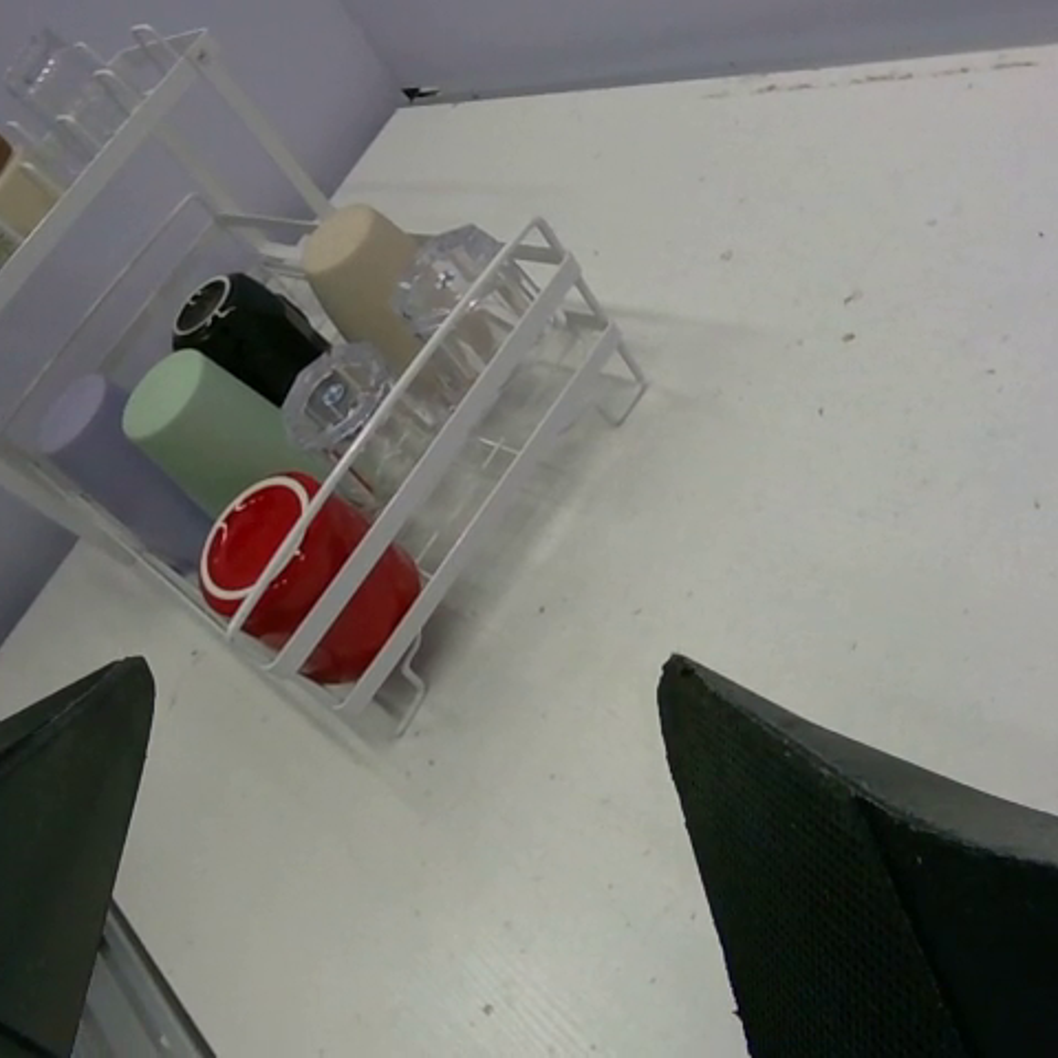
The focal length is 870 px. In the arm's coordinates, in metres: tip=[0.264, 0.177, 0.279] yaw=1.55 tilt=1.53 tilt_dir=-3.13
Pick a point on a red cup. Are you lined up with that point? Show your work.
Red cup: at (252, 527)
Where the gripper would land if it went straight down: (799, 943)
Offset right in the image: about -0.184 m
Offset up in the image: about 0.192 m
Image right, in the arm's axes = (cos(yaw), sin(yaw)) = (cos(1.55), sin(1.55)) = (0.021, 1.000)
Image up, in the arm's axes = (-sin(yaw), cos(yaw)) = (-1.000, 0.021)
Move = offset right * image right + offset up * image up = -0.184 * (0.021, 1.000) + 0.192 * (-1.000, 0.021) = (-0.196, -0.180) m
Target = tip + move = (0.264, 0.177) + (-0.196, -0.180) = (0.068, -0.003) m
Length of the move = sqrt((-0.196)^2 + (-0.180)^2) = 0.266 m
Lined up (within 0.02 m)? 0.266 >= 0.02, so no
